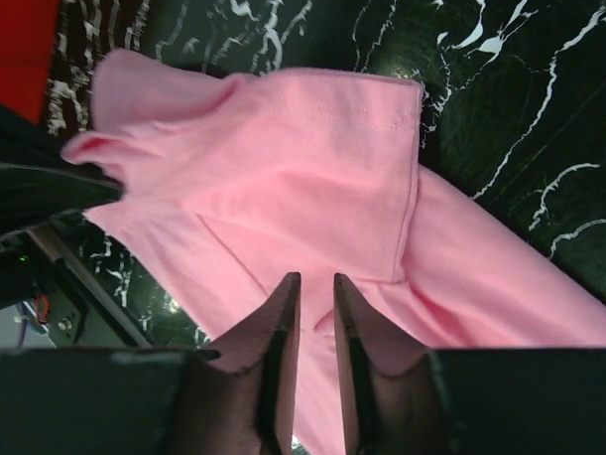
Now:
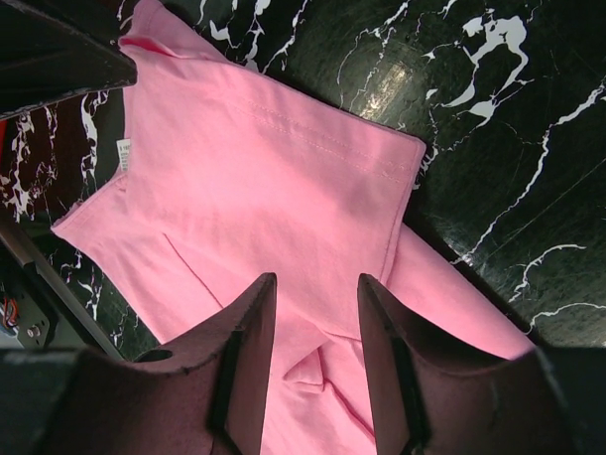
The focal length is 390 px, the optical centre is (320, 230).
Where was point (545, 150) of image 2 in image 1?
[552, 76]
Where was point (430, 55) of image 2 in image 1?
[439, 1]
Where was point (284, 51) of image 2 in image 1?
[302, 17]
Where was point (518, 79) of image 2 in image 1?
[523, 13]
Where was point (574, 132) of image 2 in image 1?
[579, 55]
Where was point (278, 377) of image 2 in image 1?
[308, 329]
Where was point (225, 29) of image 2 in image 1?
[245, 3]
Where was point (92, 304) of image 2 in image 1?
[121, 291]
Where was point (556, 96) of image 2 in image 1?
[560, 23]
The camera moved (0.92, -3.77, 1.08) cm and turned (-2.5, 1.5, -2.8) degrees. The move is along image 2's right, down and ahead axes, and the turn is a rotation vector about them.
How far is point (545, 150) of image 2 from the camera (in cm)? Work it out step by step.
Same point in image 1: (552, 76)
Lens distortion: small
With the camera's turn undone = (552, 76) rotated by (2.5, -1.5, 2.8) degrees = (550, 70)
Parallax in y = 70 - 150 = -80 px
Pixels from centre = 70 - 230 = -160 px
Depth = (focal length * move down - pixels from centre * move ahead) / parallax = (390 * (-3.77) - (-160) * 1.08) / (-80) = (-1470.3 - (-172.8)) / (-80) = -1297.5 / (-80) = 16.2 cm
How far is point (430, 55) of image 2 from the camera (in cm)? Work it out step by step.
Same point in image 1: (439, 1)
Lens distortion: small
With the camera's turn undone = (439, 1) rotated by (2.5, -1.5, 2.8) degrees = (443, -14)
Parallax in y = -14 - 55 = -69 px
Pixels from centre = -14 - 230 = -244 px
Depth = (focal length * move down - pixels from centre * move ahead) / parallax = (390 * (-3.77) - (-244) * 1.08) / (-69) = (-1470.3 - (-263.52)) / (-69) = -1206.78 / (-69) = 17.5 cm
